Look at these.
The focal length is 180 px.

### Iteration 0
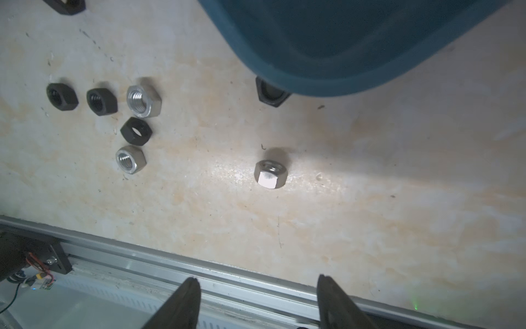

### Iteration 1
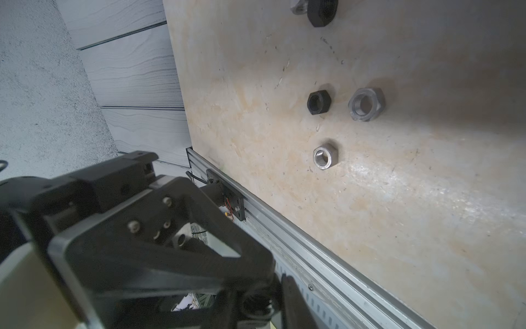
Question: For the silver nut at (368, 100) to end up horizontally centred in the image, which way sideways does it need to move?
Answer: Left.

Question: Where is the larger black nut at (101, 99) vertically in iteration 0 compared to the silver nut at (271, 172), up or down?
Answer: Up.

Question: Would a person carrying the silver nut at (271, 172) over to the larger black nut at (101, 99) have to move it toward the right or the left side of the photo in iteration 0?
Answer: Left.

